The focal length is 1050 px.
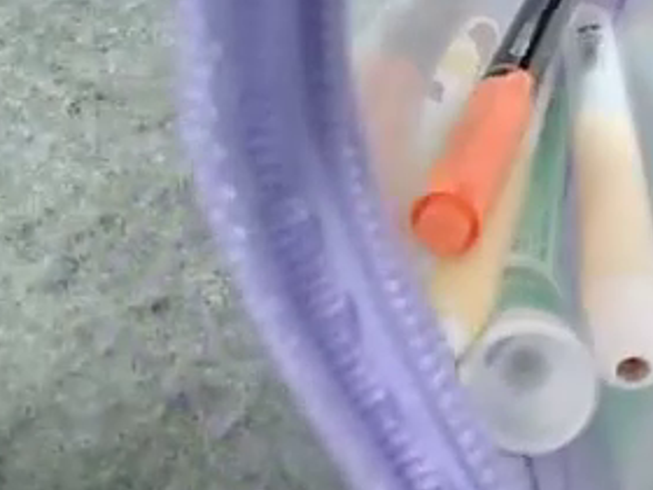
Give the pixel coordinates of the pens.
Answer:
[530,232]

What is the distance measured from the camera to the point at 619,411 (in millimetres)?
273

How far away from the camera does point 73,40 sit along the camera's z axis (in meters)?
0.36

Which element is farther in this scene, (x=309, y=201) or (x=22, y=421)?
(x=22, y=421)

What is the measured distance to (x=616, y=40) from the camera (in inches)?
13.97

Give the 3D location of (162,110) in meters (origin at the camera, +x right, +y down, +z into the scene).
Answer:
(-0.051, -0.042, 0.337)

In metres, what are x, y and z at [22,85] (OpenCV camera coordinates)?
(-0.096, -0.050, 0.343)

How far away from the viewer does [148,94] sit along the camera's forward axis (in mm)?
342

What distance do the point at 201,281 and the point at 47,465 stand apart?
6.7cm

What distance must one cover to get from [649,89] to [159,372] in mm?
185

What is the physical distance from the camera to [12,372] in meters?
0.28

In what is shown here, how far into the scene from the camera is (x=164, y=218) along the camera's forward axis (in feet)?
1.02

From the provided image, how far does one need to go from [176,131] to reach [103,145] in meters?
0.02

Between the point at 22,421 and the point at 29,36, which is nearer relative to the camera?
the point at 22,421

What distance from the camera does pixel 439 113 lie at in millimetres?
333

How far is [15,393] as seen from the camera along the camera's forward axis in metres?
0.27

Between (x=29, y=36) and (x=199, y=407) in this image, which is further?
(x=29, y=36)

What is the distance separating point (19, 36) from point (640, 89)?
203 millimetres
